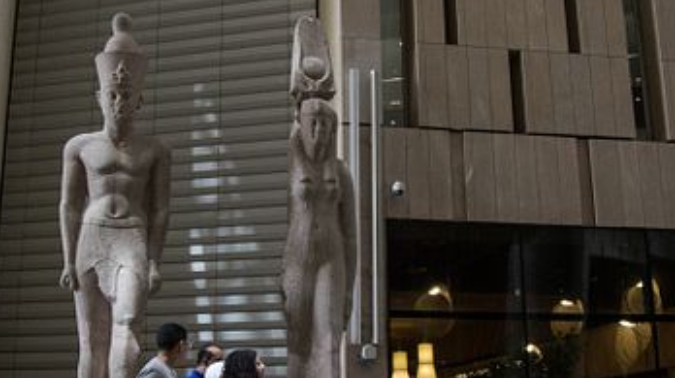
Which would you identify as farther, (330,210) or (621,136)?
(621,136)

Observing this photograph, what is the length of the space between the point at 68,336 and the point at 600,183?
808 centimetres

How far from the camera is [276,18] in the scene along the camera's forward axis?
1458 centimetres

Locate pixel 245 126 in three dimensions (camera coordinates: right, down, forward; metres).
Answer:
(-1.41, -0.94, 13.99)

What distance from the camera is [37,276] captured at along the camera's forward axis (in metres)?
13.3

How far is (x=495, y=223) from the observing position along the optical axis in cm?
1364

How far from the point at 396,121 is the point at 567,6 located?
11.6ft

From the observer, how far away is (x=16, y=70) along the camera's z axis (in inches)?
574

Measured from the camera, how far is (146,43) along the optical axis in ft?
47.8

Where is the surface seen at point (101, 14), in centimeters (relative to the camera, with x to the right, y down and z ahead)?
(-384, -286, 1479)

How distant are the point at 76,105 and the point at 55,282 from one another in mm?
2879

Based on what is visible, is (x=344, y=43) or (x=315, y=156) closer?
(x=315, y=156)

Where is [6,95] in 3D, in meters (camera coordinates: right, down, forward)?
(-5.21, -1.49, 14.05)

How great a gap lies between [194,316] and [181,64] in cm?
407

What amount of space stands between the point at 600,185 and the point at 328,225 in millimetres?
7636

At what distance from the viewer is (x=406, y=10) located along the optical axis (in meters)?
14.6

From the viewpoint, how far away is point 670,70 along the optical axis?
1495 centimetres

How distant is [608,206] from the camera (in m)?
14.1

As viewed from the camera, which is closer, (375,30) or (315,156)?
(315,156)

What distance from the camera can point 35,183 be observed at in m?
13.8

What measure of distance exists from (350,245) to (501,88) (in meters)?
7.09
